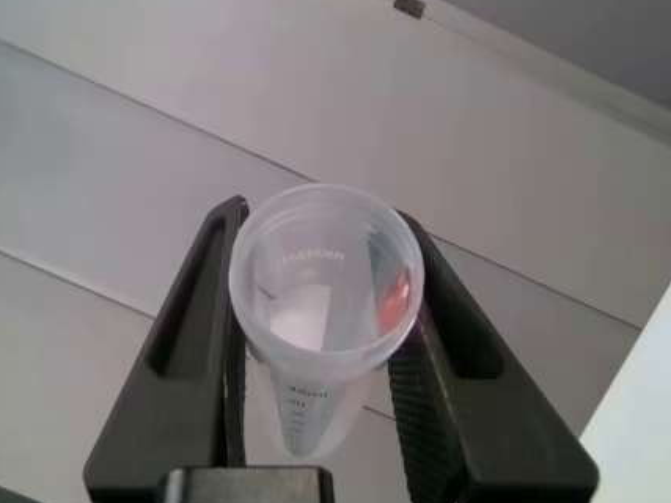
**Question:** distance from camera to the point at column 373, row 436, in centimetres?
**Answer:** Looks like 112.2 cm.

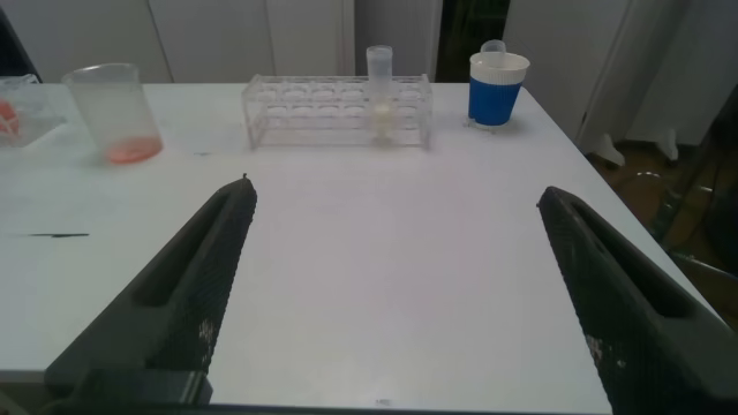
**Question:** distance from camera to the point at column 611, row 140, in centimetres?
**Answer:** Looks like 175.1 cm.

